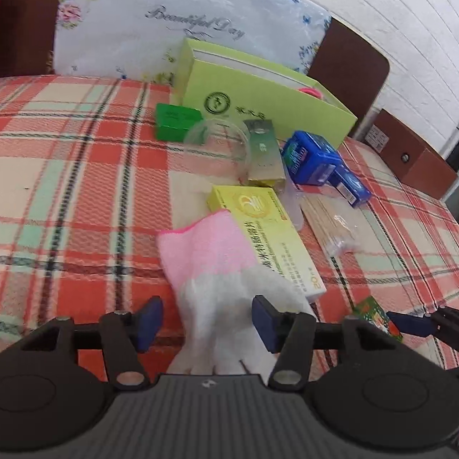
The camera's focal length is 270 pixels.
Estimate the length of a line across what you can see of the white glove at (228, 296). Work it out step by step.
True size ≈ 8.1 cm
Edges: (175, 301), (302, 291)
Size in pixels = √((302 − 175)² + (301 − 291)²) = 127 px
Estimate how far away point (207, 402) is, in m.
0.052
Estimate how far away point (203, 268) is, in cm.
16.3
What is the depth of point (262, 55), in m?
0.400
